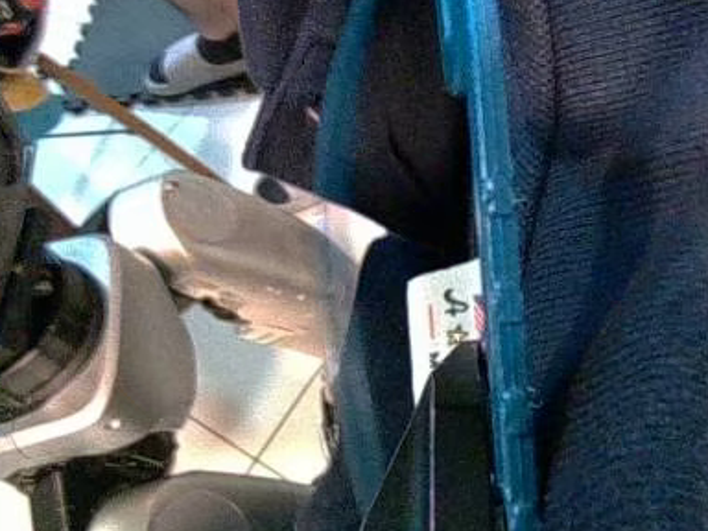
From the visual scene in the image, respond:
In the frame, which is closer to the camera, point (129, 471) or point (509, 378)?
point (509, 378)

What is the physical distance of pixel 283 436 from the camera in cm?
107.4

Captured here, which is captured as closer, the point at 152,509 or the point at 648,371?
the point at 648,371

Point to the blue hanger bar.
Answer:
(493,188)

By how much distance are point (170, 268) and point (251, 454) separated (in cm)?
68.2

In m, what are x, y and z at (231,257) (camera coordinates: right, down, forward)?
(-0.075, -0.006, 0.475)

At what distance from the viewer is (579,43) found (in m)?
0.105

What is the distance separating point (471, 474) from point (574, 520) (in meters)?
0.011

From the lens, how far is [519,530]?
68mm

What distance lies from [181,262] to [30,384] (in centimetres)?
13.3

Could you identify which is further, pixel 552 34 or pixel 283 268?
pixel 283 268

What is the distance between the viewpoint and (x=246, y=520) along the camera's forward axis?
35.3cm

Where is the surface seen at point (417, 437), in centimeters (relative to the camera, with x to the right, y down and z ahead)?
(0.6, 1.7, 7.4)

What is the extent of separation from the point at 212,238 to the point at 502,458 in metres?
0.407

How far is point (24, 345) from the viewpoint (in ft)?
1.040

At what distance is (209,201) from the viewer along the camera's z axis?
1.543 ft

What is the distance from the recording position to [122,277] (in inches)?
14.22

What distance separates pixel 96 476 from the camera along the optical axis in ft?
1.236
